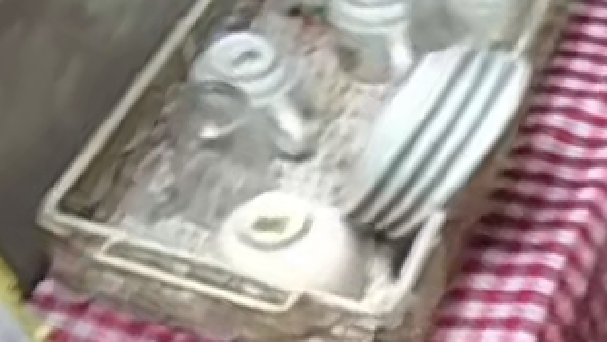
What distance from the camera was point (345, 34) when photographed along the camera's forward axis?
976 mm

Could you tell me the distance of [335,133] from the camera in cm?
94.0

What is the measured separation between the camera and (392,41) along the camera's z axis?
0.94 meters

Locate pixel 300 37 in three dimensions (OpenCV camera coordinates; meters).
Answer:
(-0.002, -0.107, 1.010)

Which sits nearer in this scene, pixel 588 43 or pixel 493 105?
pixel 493 105

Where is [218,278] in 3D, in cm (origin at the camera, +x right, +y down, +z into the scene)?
(-5.1, 6.5, 76.3)

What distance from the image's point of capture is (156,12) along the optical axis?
37.08 inches

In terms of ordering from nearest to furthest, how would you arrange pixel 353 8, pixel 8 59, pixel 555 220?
pixel 8 59 < pixel 555 220 < pixel 353 8

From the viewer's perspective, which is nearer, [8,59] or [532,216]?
[8,59]

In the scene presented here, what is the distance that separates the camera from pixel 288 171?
91.3 cm

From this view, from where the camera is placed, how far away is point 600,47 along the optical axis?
98.1 centimetres

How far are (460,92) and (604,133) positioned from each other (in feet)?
0.47

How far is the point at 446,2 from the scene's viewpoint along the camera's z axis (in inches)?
35.33

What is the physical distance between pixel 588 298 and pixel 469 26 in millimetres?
210

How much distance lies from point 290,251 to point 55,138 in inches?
7.43

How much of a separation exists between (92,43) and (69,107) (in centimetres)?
4.8

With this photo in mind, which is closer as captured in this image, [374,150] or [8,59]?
[8,59]

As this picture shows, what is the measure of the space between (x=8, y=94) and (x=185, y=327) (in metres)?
0.19

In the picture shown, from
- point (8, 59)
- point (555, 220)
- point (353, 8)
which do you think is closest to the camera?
point (8, 59)

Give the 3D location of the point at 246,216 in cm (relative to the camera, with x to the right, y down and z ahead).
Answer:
(-3.7, 2.9, 81.7)

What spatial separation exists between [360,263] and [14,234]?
230 millimetres

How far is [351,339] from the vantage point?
76.3 cm

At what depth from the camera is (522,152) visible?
0.92 metres
